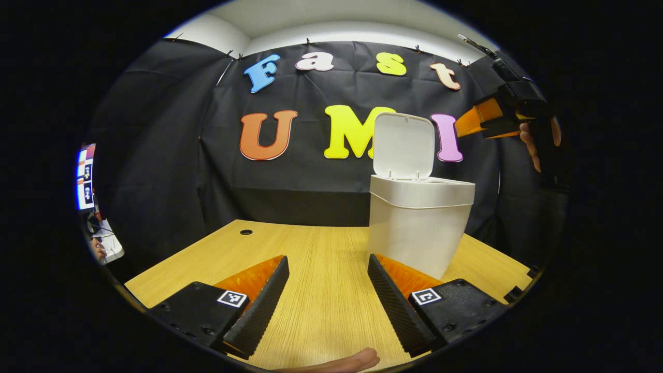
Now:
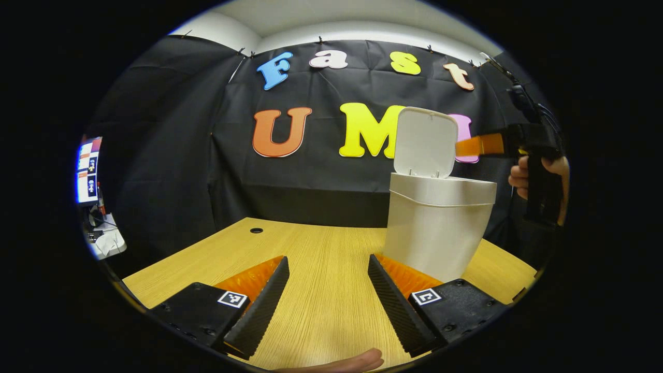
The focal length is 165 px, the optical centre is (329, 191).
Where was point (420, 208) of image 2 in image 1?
[398, 210]
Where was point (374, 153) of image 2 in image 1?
[358, 154]
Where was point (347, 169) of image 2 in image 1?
[332, 170]
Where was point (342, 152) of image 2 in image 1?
[327, 154]
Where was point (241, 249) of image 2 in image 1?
[233, 251]
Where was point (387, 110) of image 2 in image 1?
[371, 111]
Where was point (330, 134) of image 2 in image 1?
[315, 136]
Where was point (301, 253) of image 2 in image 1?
[290, 253]
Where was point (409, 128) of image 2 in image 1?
[385, 132]
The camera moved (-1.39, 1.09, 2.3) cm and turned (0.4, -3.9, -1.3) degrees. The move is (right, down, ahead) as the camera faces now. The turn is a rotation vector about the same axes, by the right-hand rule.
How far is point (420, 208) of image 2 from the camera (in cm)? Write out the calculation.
In image 1: (398, 210)
Lens distortion: too large to triangulate
Depth by eye ~ 23.1 cm
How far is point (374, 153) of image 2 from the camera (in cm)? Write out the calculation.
In image 1: (358, 154)
Lens distortion: too large to triangulate
Depth by eye ~ 70.4 cm
